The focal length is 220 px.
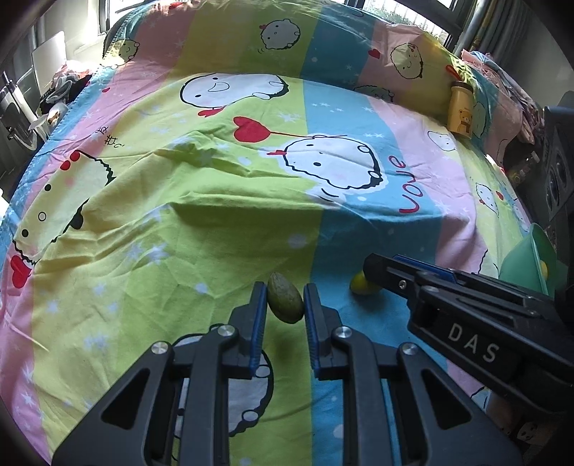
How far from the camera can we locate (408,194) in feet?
0.585

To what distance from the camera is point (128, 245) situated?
119mm

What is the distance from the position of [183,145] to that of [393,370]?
207 millimetres

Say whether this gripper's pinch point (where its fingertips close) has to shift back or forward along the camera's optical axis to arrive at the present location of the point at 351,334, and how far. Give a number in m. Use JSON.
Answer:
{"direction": "back", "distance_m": 0.054}

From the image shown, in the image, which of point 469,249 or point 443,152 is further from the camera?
point 443,152

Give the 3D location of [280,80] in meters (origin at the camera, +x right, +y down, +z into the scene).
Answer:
(-0.012, -0.254, 0.299)

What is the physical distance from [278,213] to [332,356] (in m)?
0.094

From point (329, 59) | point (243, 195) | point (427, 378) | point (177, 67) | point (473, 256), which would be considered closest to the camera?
point (427, 378)

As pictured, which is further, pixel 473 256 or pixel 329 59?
pixel 329 59

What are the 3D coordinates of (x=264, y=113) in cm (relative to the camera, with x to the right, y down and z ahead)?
(-2.8, -14.3, 23.0)

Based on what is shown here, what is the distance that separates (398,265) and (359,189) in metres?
0.077

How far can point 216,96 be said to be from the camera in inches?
9.91

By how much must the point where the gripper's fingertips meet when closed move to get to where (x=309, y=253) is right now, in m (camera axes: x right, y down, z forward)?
(0.014, -0.022, 0.016)

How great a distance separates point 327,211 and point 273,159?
7.3 centimetres

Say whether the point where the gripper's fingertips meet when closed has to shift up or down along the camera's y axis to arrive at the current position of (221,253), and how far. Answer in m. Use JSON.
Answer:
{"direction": "up", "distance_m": 0.023}

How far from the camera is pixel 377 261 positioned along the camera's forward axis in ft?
0.416

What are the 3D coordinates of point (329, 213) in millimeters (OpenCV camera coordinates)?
(28, -14, 146)

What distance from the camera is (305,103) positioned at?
272mm

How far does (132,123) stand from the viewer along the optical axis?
199 mm

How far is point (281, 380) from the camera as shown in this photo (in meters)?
0.111

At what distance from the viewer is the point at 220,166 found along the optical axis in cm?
17.0

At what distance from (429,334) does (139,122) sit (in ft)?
1.082

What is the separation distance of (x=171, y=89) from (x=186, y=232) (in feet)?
0.900

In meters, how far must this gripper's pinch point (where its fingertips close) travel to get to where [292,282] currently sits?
0.014

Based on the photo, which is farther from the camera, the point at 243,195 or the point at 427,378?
the point at 243,195

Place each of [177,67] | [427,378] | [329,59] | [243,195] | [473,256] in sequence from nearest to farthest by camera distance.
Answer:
1. [427,378]
2. [243,195]
3. [473,256]
4. [177,67]
5. [329,59]

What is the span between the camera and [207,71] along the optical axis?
11.68 inches
